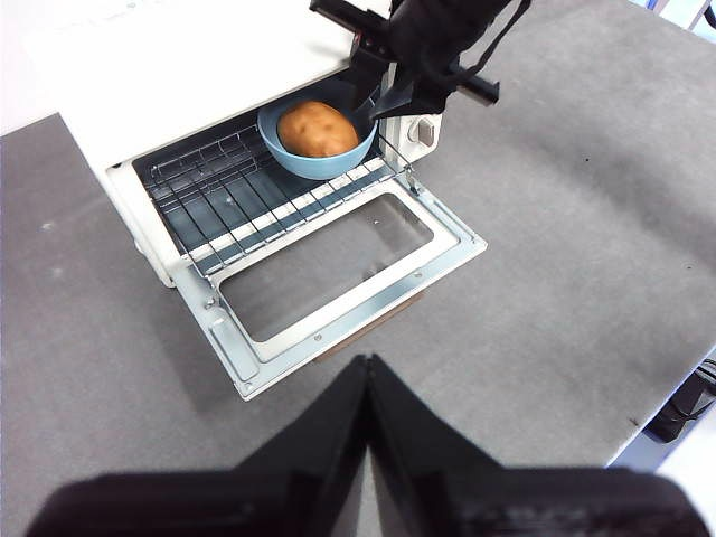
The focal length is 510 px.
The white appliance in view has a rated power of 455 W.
[request] What's the length of the vector from the point at (x=468, y=214) to the potato @ (x=317, y=128)? Round it. Write numbers in words.
[reply] Twenty-two centimetres
[request] how far is the point at (x=238, y=93) from the point at (x=636, y=304) in real life
Round it. Write numbers in words.
[reply] Forty-five centimetres
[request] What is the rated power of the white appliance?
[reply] 455 W
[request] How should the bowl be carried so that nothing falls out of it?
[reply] Keep it level and upright
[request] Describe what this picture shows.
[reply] A white toaster oven stands open on a grey surface with a potato-like item in a blue bowl on its wire rack, a black robot gripper reaching in beside the bowl, and another gripper blurred in the foreground.
[request] the potato @ (x=317, y=128) vs the point at (x=121, y=84), which is further away
[reply] The potato @ (x=317, y=128)
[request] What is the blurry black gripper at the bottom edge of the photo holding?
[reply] Nothing
